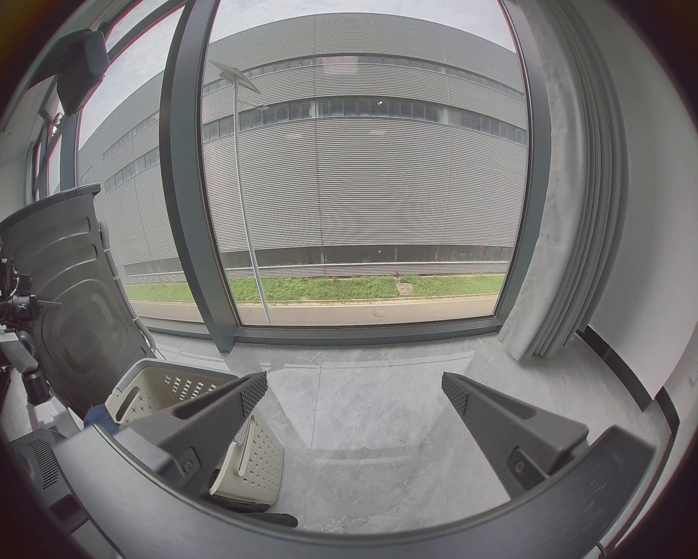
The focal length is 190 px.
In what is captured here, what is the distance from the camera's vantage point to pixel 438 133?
56.0 cm

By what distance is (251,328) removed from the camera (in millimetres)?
909

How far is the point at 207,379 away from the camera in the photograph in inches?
13.27

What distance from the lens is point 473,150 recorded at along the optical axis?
22.86 inches

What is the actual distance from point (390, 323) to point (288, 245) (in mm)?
612

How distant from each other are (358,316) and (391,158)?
696 millimetres

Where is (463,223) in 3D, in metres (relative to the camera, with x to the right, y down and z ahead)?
(0.488, -0.236, 0.717)

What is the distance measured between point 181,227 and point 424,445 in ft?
3.61

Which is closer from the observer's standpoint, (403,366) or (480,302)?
(403,366)

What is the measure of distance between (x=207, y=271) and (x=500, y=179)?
51.89 inches

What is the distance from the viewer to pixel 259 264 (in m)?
0.78

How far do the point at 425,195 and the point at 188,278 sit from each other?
3.268ft

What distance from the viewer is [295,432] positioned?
1.646 ft

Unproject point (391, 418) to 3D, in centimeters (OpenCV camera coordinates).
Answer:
(14.3, 47.2, 54.3)

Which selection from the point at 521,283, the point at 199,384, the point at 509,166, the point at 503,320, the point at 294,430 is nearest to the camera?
the point at 199,384

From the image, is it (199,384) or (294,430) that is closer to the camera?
(199,384)

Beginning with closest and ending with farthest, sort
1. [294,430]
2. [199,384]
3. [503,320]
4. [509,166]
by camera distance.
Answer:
[199,384]
[294,430]
[509,166]
[503,320]

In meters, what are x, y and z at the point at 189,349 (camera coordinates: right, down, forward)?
(-0.861, 0.381, 0.790)

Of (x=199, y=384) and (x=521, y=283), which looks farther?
(x=521, y=283)

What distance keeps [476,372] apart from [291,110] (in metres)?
1.26

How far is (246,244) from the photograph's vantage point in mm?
739

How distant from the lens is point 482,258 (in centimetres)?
78.7

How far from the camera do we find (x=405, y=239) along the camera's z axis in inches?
29.46
